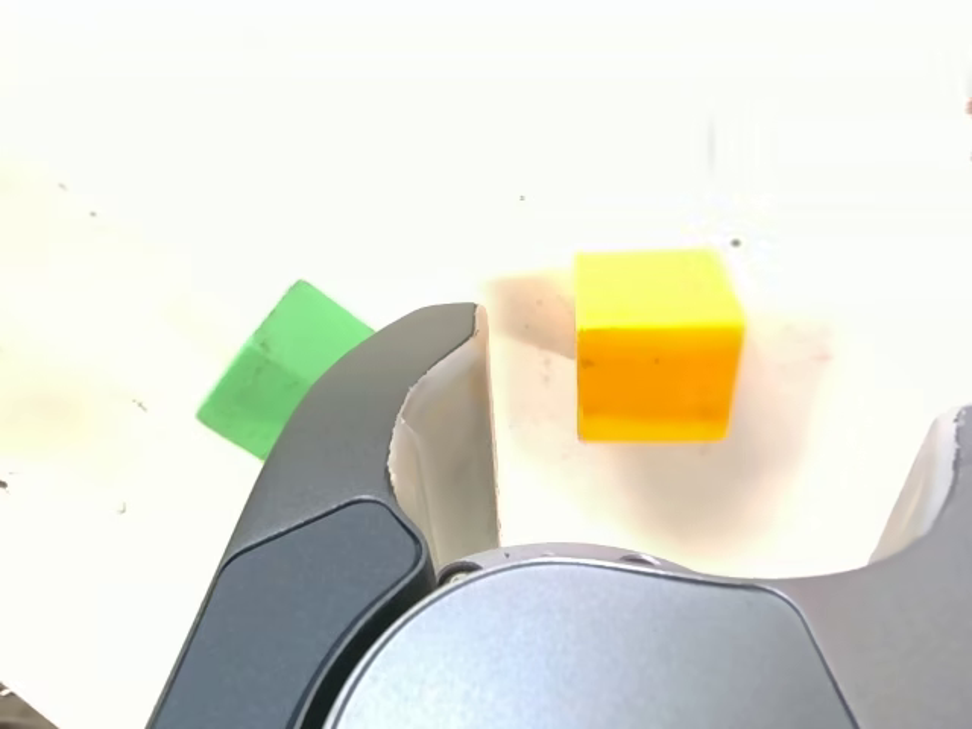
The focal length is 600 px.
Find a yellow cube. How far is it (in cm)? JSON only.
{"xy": [659, 312], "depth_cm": 14.9}
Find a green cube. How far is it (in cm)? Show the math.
Location: (309, 333)
Edges: (225, 437), (335, 304)
Apparent size = sqrt((335 - 225)**2 + (437 - 304)**2) = 173 px
Actual size ~ 5.4 cm
Depth = focal length * actual size / apparent size = 600 * 5.4 / 173 = 18.7 cm
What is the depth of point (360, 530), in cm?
7.0
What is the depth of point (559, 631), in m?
0.054
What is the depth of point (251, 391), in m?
0.172
